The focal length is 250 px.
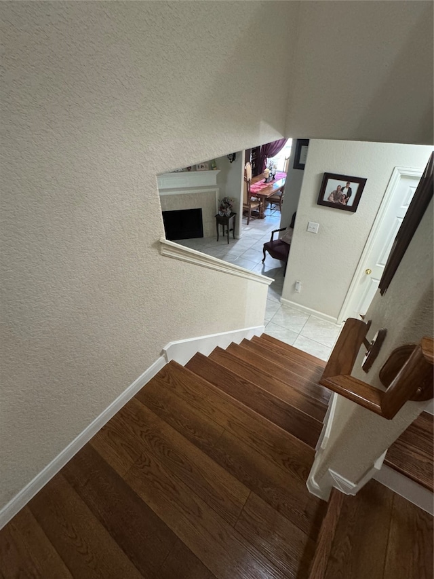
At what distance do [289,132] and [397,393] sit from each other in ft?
5.42

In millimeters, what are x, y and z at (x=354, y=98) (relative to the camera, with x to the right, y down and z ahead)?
(740, -1025, 1318)

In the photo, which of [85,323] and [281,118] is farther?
[281,118]

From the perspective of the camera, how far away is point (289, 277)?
3.53 metres

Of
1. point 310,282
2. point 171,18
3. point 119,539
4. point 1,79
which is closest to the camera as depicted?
point 1,79

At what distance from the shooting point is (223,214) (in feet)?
17.5

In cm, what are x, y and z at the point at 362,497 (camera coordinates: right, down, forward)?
(59, 85, 100)

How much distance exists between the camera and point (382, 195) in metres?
2.44

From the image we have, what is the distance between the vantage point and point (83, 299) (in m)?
1.02

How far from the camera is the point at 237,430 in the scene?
1.39 metres

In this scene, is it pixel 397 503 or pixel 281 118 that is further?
pixel 281 118

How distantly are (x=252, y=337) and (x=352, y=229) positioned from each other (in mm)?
1669

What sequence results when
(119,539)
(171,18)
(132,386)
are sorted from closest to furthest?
(171,18) → (119,539) → (132,386)

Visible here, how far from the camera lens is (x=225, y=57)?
3.52 ft

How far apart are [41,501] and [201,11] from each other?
217 cm

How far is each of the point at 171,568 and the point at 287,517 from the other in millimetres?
512

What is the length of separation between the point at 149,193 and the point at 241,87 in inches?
28.4

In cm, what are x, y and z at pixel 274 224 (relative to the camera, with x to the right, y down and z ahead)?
(149, -167, 631)

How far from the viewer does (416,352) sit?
0.54 meters

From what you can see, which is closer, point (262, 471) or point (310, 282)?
point (262, 471)

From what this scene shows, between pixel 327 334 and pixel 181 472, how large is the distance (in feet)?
8.90

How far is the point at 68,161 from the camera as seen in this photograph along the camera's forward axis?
78 cm

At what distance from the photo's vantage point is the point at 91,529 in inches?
42.2
